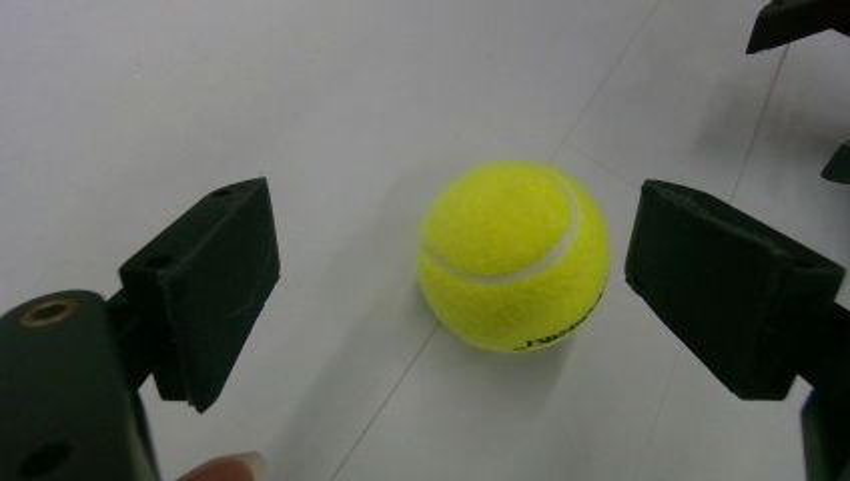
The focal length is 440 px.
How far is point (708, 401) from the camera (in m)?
0.179
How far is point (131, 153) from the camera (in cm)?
18.2
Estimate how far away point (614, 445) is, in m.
0.164
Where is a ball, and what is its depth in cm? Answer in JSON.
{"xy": [514, 257], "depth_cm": 12.5}
